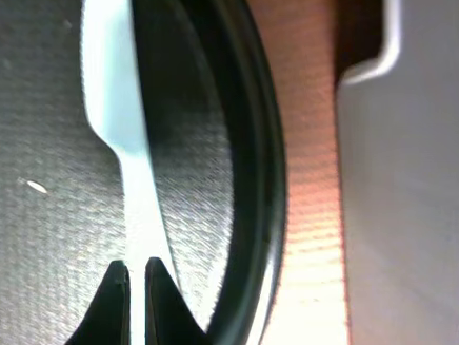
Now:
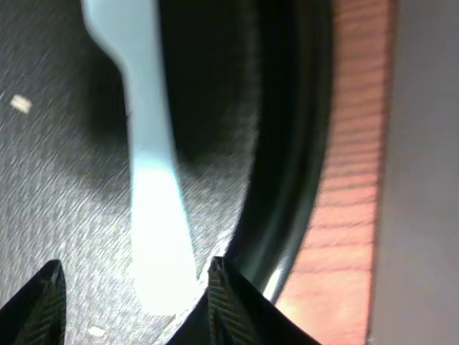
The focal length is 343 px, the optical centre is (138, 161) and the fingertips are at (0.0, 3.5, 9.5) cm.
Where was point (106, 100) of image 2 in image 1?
[106, 181]
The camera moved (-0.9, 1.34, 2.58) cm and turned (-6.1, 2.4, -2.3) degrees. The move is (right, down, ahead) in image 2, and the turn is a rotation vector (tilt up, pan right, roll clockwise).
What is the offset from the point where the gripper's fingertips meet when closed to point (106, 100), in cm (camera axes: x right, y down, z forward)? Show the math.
Same point in image 1: (106, 181)
Lens distortion: small
With the camera's turn undone = (106, 181) rotated by (6.1, -2.4, 2.3) degrees = (91, 143)
Shift in y = 143 − 100 = 43 px
Pixels from centre = 143 − 161 = -18 px
Depth = (focal length × move down − pixels from centre × move ahead) ÷ shift = (343 × 1.34 − (-18) × 2.58) ÷ 43 = (459.62 − (-46.44)) ÷ 43 = 506.06 ÷ 43 = 11.8 cm
Right of the camera = (x − centre x) × depth ÷ focal length = (106 − 138) × 11.8 ÷ 343 = -1.1 cm
Down from the camera = (y − centre y) × depth ÷ focal length = (100 − 161) × 11.8 ÷ 343 = -2.1 cm
Offset = (right, down, depth) − fingertips = (-1.1, -2.1, 11.8) − (0.0, 3.5, 9.5) = (-1.1, -5.6, 2.3) cm
Is that point where the fingertips would close? no
